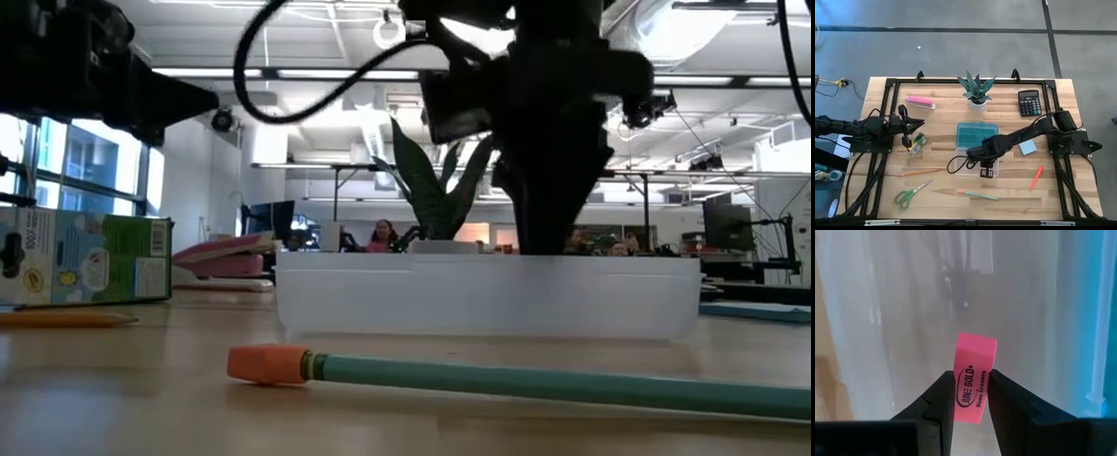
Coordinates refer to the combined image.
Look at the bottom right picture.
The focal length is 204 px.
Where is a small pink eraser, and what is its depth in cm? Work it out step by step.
Location: (973, 377)
Opposite edges: (963, 421), (978, 335)
Apparent span = √((978 − 963)² + (421 − 335)²) = 87 px
Real span ≈ 4.5 cm
Distance = focal length × real span ÷ apparent span = 204 × 4.5 ÷ 87 = 10.6 cm
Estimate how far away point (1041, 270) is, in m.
0.123
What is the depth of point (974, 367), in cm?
9.8
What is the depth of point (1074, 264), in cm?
12.0
